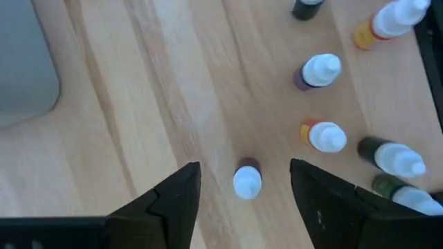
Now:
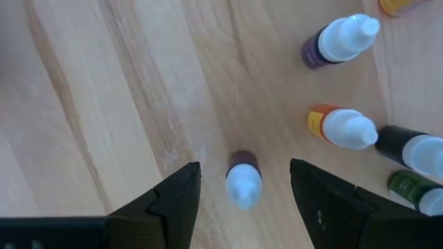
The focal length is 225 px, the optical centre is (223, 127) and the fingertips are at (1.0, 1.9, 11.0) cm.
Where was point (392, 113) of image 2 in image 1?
[371, 126]
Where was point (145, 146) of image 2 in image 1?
[168, 154]
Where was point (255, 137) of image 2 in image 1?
[258, 145]
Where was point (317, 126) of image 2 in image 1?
[305, 135]
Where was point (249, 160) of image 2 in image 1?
[252, 163]
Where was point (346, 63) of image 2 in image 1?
[325, 87]
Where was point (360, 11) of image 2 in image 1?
[338, 46]
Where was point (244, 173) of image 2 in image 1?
[248, 174]
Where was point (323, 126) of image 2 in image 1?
[309, 136]
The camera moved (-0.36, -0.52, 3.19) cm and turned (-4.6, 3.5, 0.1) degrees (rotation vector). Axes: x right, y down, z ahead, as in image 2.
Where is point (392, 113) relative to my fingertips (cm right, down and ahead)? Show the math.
Match in image 1: (371, 126)
Lens distortion: small
With the camera's turn undone = (371, 126) rotated by (4.6, -3.5, -0.1) degrees = (353, 108)
Disparity in x = 353 - 392 = -39 px
Pixels from centre = 353 - 223 = 130 px
Depth = (focal length * move right - pixels from centre * move ahead) / disparity = (225 * (-0.36) - 130 * 3.19) / (-39) = (-81 - 414.7) / (-39) = -495.7 / (-39) = 12.7 cm
Right of the camera: about 9.7 cm
Down from the camera: about -0.8 cm
From the fingertips = (right, down, depth) - fingertips = (9.7, -0.8, 12.7) - (1.0, 1.9, 11.0) = (8.7, -2.7, 1.7) cm
Is that point where the fingertips would close? no
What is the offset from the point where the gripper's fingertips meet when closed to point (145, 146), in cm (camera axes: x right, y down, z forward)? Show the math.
Match in image 1: (168, 154)
Lens distortion: small
With the camera's turn undone = (168, 154) rotated by (4.6, -3.5, -0.1) degrees = (154, 136)
Disparity in y = 136 - 146 = -10 px
Pixels from centre = 136 - 127 = 9 px
Depth = (focal length * move down - pixels from centre * move ahead) / disparity = (225 * (-0.52) - 9 * 3.19) / (-10) = (-117 - 28.71) / (-10) = -145.71 / (-10) = 14.6 cm
Right of the camera = (x - centre x) * depth / focal length = (145 - 223) * 14.6 / 225 = -5.1 cm
Down from the camera = (y - centre y) * depth / focal length = (146 - 127) * 14.6 / 225 = 1.2 cm
From the fingertips = (right, down, depth) - fingertips = (-5.1, 1.2, 14.6) - (1.0, 1.9, 11.0) = (-6.1, -0.7, 3.6) cm
Is that point where the fingertips would close? no
